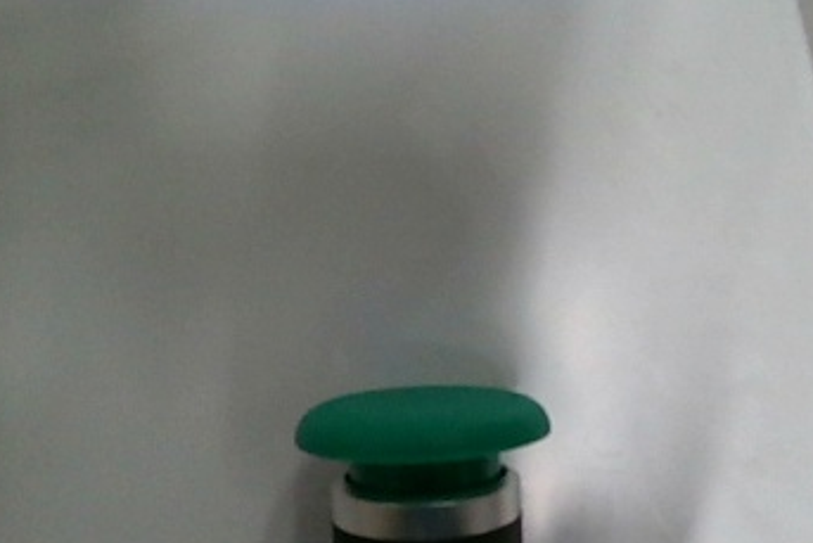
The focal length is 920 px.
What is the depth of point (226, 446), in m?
0.166
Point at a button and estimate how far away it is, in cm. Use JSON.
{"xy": [423, 425], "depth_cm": 13.6}
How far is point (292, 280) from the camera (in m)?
0.164
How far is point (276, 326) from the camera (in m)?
0.165
